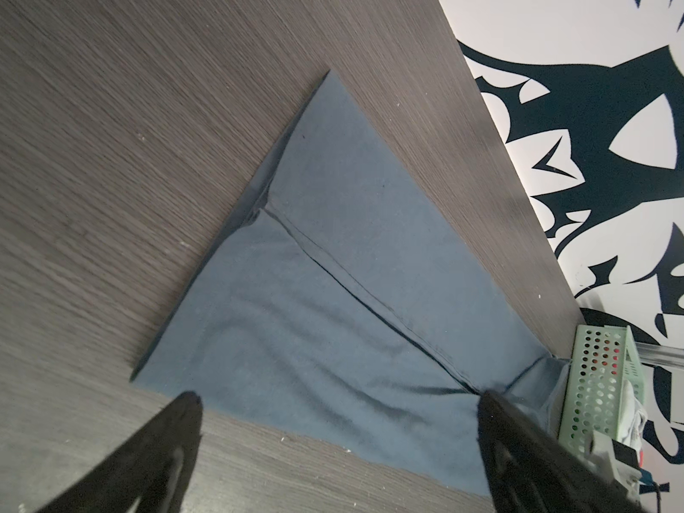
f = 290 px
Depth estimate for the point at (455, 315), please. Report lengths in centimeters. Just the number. 35.9
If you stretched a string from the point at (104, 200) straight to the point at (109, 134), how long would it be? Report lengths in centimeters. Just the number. 3.5
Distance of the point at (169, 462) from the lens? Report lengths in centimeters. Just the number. 8.2
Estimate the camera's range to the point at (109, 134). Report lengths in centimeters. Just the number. 15.4
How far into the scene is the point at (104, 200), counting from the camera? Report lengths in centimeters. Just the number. 15.3
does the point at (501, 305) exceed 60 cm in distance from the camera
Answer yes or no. No.
